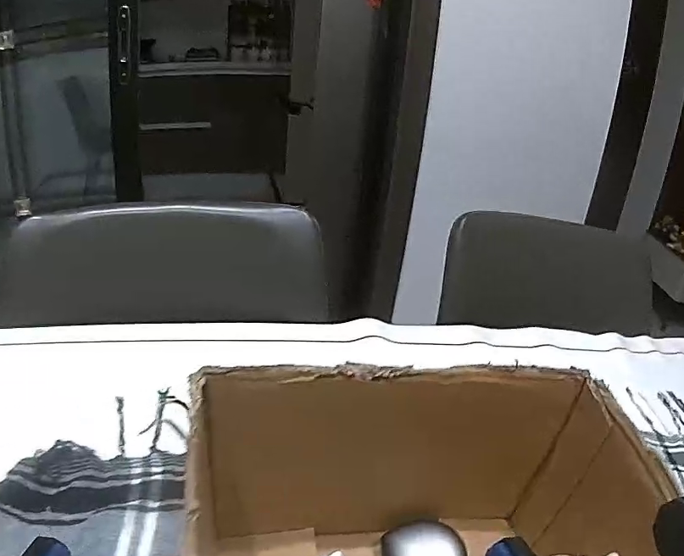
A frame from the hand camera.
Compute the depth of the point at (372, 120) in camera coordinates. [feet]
4.9 feet
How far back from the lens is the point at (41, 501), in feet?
1.0 feet
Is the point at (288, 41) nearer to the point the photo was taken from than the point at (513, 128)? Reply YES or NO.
NO
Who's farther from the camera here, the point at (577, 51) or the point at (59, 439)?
the point at (577, 51)
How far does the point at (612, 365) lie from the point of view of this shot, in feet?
1.9 feet
